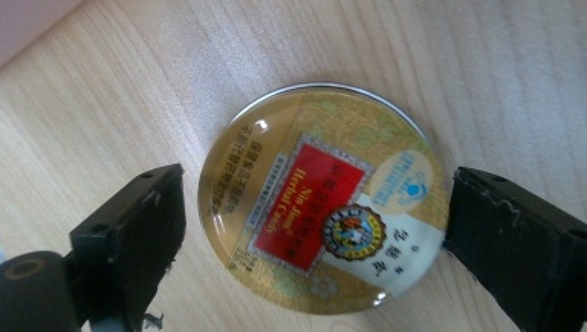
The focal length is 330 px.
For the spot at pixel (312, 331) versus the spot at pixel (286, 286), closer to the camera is the spot at pixel (286, 286).
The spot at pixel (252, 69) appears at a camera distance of 10.5 cm.
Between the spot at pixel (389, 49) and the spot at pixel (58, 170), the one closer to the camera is the spot at pixel (389, 49).
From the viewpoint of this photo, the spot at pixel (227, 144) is 8.2 cm away.
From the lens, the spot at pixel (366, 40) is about 9.9 cm away.
